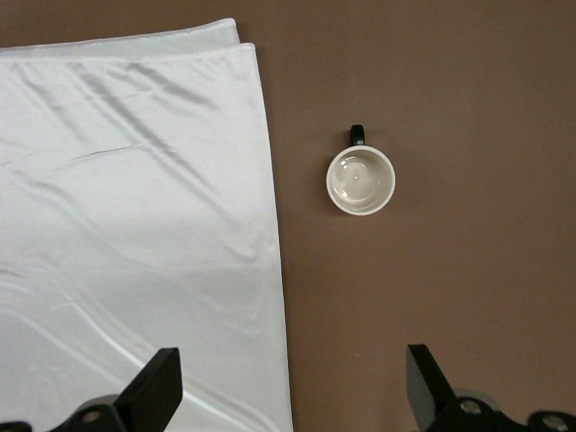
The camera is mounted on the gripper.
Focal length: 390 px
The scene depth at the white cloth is 593 millimeters.
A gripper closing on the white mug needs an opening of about 92 millimeters.
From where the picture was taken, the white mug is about 550 millimeters away.
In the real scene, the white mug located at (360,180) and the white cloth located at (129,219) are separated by 360 millimeters, point to point.
